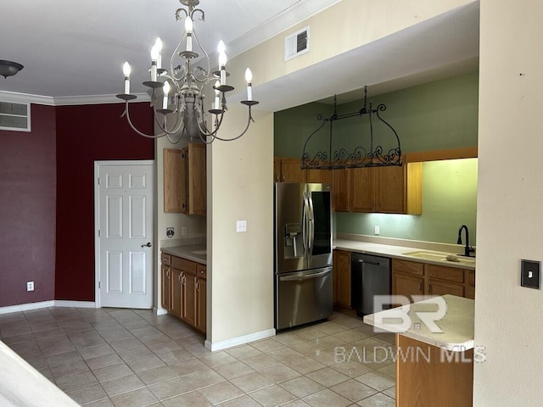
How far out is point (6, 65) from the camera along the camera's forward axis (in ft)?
12.3

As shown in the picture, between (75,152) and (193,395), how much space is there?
12.6 feet

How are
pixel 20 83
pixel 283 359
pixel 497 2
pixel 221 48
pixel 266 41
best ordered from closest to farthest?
pixel 497 2 < pixel 221 48 < pixel 266 41 < pixel 283 359 < pixel 20 83

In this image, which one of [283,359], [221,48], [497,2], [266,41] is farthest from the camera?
[283,359]

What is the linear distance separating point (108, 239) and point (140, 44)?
2900mm

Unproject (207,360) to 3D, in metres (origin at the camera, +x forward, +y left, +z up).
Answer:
(3.56, 0.60, -1.47)

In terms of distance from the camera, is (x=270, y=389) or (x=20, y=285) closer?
(x=270, y=389)

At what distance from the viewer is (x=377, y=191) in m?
4.91

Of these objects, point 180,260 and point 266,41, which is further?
point 180,260

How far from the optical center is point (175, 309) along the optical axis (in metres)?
4.66

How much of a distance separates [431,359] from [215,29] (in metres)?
2.72

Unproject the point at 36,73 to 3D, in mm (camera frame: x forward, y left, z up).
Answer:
(4148, 2561, 1416)

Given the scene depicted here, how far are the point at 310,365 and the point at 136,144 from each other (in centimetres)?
359

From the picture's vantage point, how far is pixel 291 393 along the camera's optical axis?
116 inches

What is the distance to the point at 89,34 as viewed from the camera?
3100 millimetres

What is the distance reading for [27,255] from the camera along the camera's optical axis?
512cm

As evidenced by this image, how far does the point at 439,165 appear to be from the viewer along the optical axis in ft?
14.8

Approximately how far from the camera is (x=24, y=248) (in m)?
5.10

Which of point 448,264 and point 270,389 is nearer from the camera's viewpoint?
point 270,389

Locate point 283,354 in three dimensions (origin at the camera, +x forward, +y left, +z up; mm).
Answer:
(3709, -120, -1464)

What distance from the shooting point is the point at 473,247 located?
416 centimetres

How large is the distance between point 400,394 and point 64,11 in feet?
10.7

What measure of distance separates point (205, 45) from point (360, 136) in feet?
9.56
